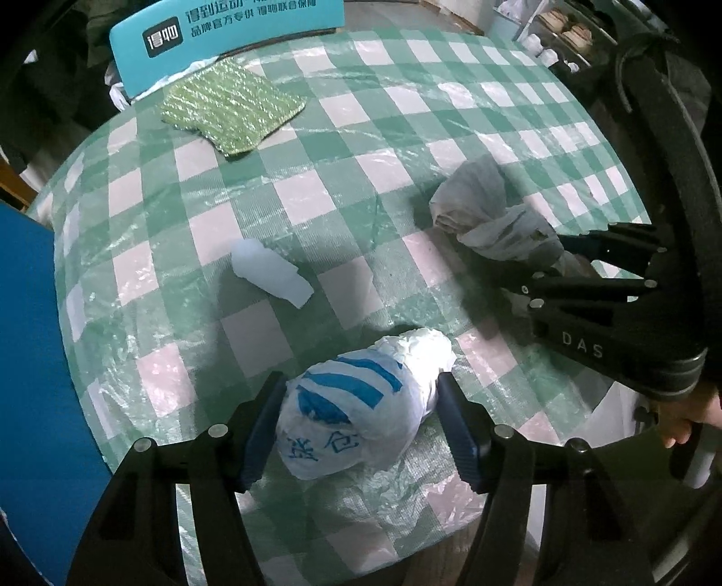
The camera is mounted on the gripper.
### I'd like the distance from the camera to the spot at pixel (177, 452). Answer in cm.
6.3 centimeters.

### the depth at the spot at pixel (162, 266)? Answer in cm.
13.5 centimeters.

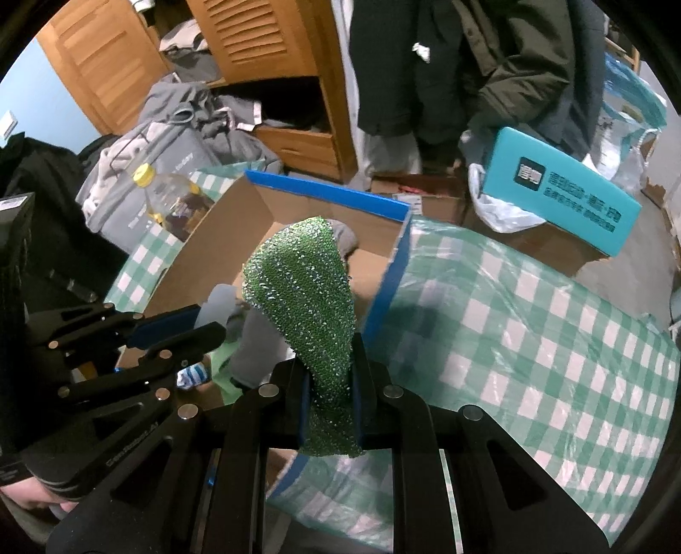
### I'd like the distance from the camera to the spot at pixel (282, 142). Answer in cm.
84.5 centimeters.

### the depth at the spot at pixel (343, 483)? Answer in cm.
21.4 centimeters.

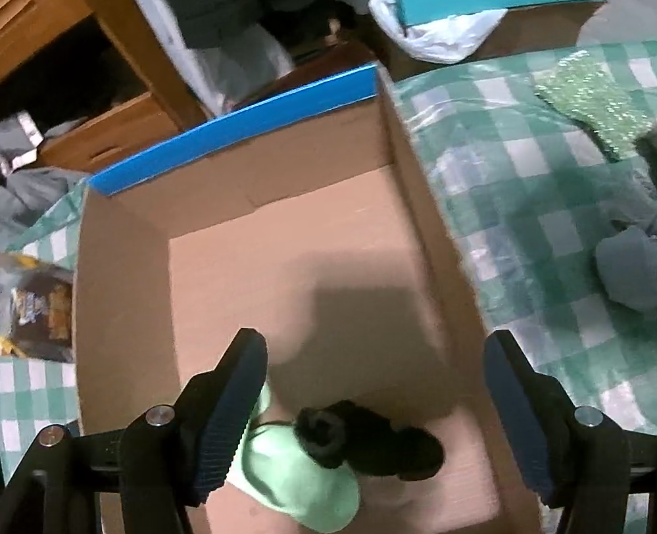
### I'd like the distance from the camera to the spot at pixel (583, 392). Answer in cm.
22.0 centimeters.

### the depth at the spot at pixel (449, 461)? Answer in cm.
23.9 centimeters.

